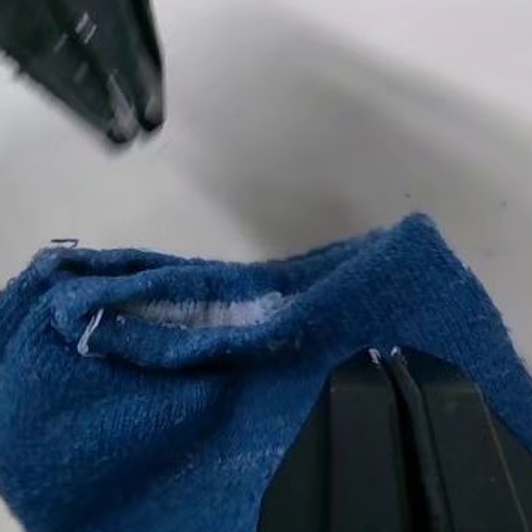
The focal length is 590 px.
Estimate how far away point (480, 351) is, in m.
0.100
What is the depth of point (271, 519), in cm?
6.2
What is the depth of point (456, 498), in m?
0.061
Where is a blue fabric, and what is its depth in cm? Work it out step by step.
Position in the image: (134, 451)
Edge pixels: (22, 522), (472, 276)
Span in pixels = √((472 − 22)² + (522 − 276)²) = 513 px
True span ≈ 8.4 cm
Distance = focal length × true span ÷ span in pixels = 590 × 8.4 ÷ 513 = 9.7 cm
